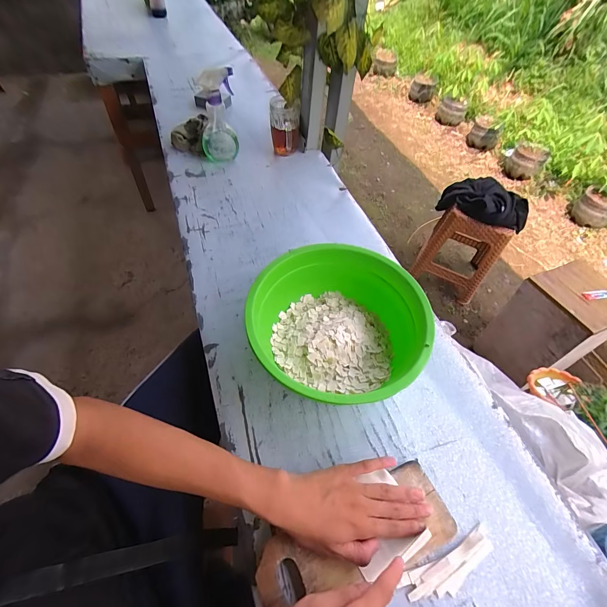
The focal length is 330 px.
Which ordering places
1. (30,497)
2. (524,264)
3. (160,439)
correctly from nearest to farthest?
(160,439) < (30,497) < (524,264)

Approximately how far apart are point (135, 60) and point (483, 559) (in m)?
1.732

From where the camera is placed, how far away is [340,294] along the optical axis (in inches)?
23.29

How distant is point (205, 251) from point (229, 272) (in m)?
0.081

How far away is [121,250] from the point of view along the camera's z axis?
1.683 metres

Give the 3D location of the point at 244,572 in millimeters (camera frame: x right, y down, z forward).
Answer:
(-77, 353, 428)

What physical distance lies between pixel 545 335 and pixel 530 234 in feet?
4.602

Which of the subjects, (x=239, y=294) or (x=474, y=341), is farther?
(x=474, y=341)

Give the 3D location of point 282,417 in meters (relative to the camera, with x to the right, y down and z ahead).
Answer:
(-0.031, 0.169, 0.481)

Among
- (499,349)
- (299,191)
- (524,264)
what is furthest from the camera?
(524,264)

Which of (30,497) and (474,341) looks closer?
(30,497)

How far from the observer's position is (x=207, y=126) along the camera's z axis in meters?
0.836

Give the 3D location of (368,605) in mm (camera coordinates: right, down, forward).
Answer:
(59, 272, 294)

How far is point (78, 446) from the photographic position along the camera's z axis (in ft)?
1.084

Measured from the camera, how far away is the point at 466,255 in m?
2.066

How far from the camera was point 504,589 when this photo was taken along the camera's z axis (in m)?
0.374

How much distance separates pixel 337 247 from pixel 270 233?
0.222 metres

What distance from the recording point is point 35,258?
1.711 m

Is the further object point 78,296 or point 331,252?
point 78,296

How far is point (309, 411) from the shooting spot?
0.487 metres

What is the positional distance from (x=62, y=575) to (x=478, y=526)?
1.588 feet

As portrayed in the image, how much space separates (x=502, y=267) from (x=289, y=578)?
86.33 inches

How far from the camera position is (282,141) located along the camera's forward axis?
0.886m
